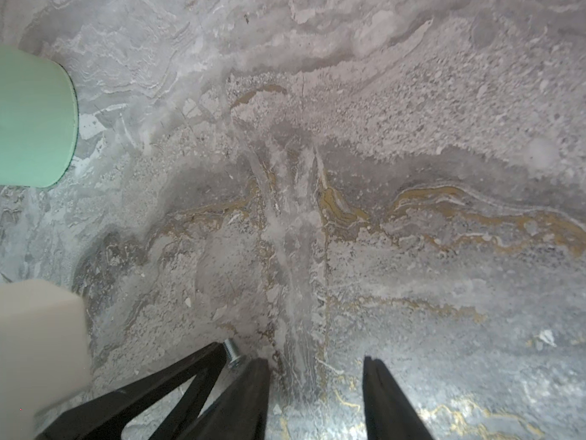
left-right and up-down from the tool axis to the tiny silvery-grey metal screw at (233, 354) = 5.5 cm left and 7.0 cm down.
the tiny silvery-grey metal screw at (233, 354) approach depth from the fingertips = 6.3 cm.
